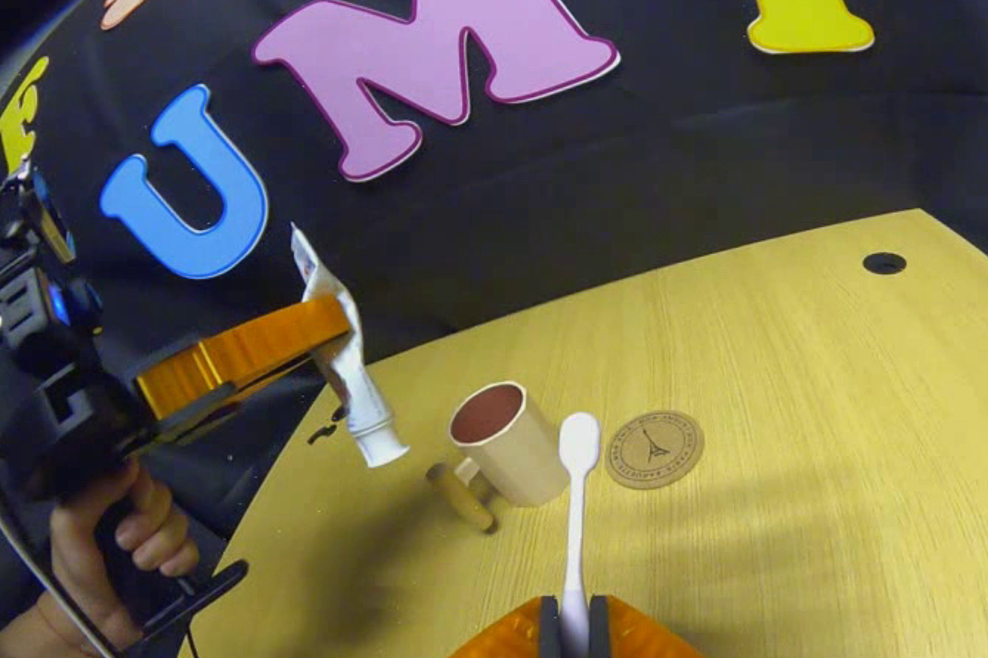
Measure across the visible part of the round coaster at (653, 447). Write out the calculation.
Real size ≈ 9.0 cm
Edges: (608, 473), (698, 428)
Size in pixels = √((698 − 608)² + (473 − 428)²) = 101 px
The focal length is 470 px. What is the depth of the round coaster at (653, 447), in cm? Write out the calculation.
Depth = focal length × real size ÷ size in pixels = 470 × 9.0 ÷ 101 = 41.9 cm
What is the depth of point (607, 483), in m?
0.399
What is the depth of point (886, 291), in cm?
41.1
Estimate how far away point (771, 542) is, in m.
0.289
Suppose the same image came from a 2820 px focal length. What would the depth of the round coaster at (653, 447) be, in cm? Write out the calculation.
Depth = focal length × real size ÷ size in pixels = 2820 × 9.0 ÷ 101 = 251.3 cm
